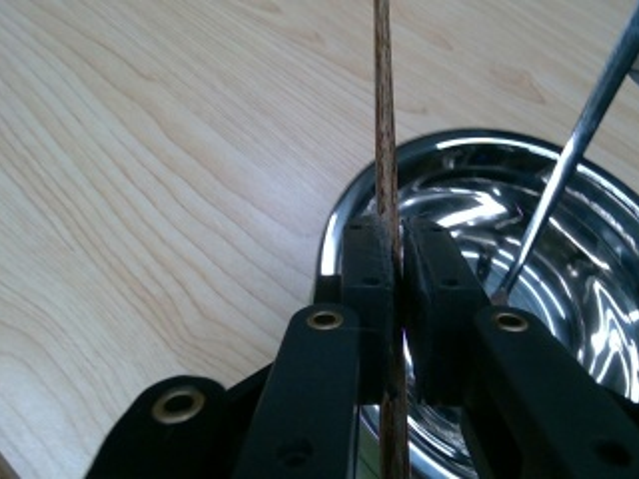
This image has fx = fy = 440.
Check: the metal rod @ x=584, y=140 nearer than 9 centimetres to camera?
no
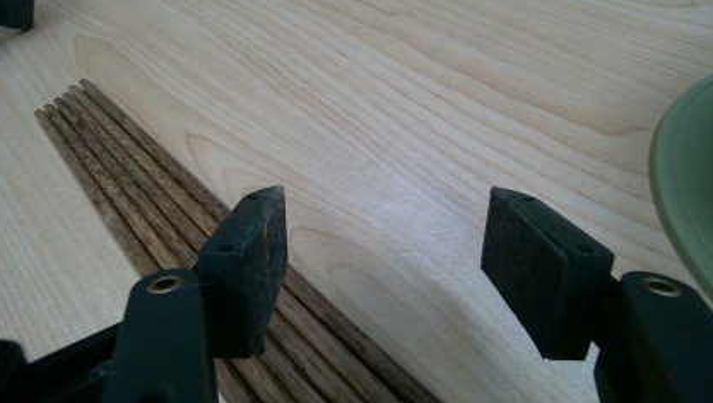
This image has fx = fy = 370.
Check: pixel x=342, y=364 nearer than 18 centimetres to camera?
yes
